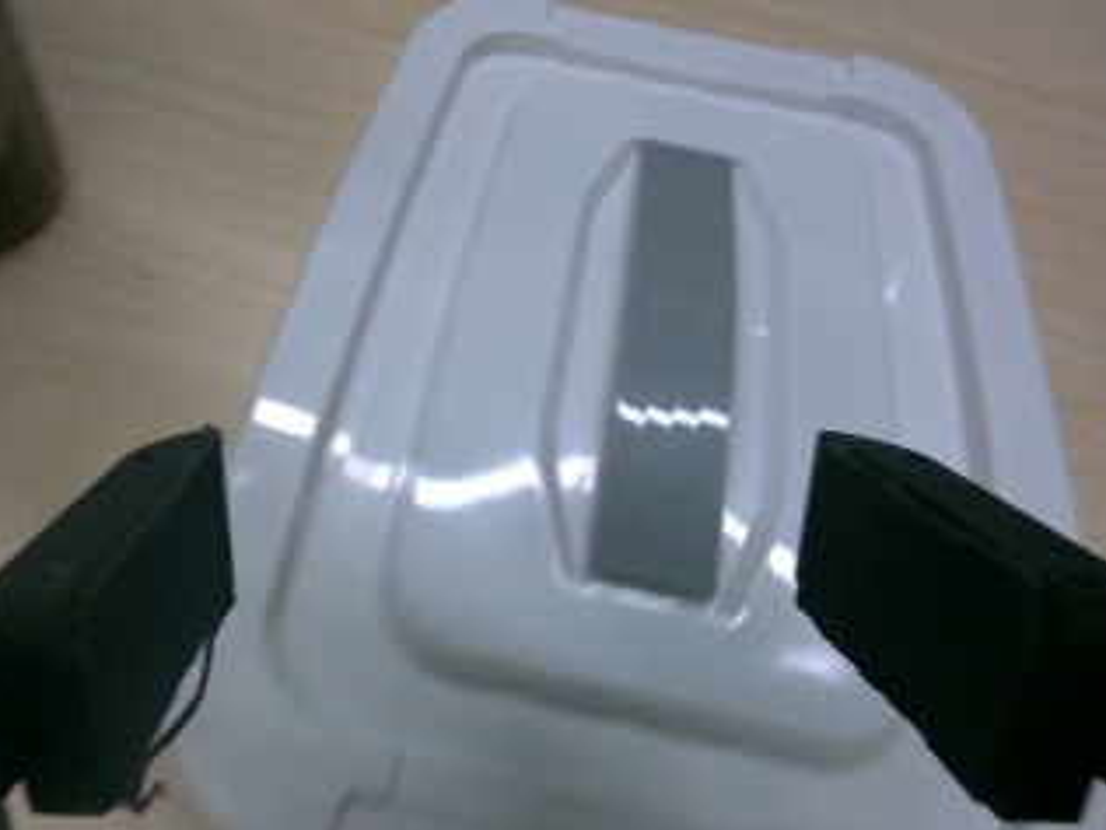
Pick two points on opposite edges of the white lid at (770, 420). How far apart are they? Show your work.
Actual size ≈ 18.3 cm
Endpoints: (250, 420), (1055, 420)
Apparent size = 1055 − 250 = 805 px
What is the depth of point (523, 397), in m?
0.17
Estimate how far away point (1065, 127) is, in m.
0.24
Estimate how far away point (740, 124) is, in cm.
22.8
